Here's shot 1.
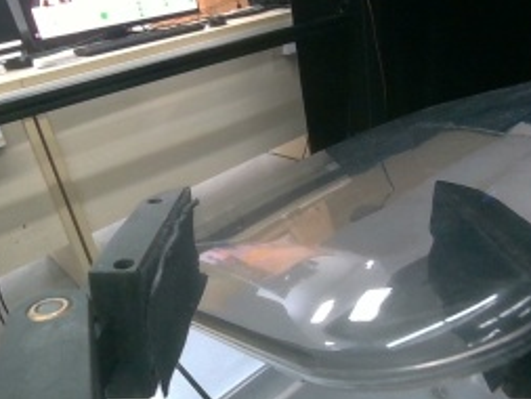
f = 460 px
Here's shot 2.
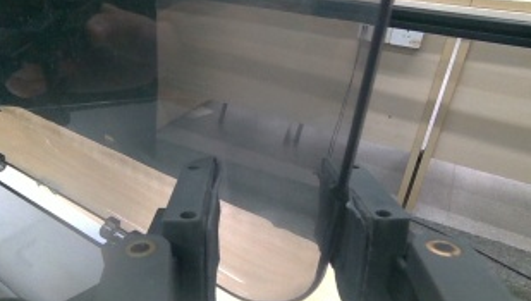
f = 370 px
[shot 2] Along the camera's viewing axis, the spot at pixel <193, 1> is 9 cm out.
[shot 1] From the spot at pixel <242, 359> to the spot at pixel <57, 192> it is 120 cm.
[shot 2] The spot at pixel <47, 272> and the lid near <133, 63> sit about 11 cm from each other.
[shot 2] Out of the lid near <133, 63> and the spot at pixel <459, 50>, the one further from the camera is the spot at pixel <459, 50>.
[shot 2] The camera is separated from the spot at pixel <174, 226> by 7 cm.
